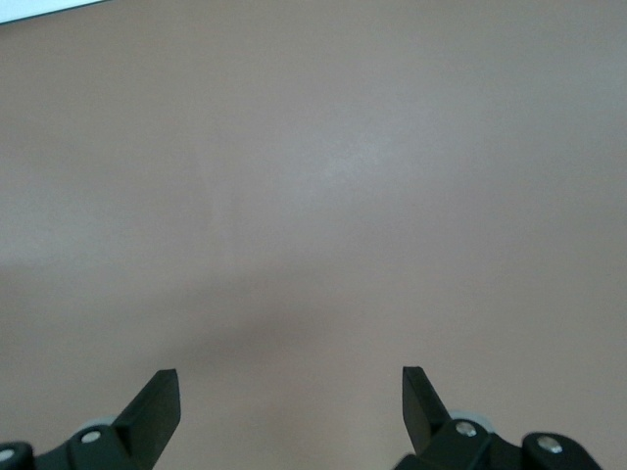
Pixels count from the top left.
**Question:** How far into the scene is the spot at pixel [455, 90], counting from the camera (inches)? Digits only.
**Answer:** 23.6

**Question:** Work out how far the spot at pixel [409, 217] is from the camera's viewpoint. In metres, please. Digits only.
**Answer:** 0.620

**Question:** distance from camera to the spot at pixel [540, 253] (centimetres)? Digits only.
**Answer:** 62.8

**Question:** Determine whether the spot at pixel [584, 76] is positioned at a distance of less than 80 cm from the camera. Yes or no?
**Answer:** Yes.

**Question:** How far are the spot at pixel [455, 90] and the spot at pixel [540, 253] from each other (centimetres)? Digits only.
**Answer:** 30.3

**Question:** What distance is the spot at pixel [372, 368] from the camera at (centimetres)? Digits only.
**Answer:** 64.0

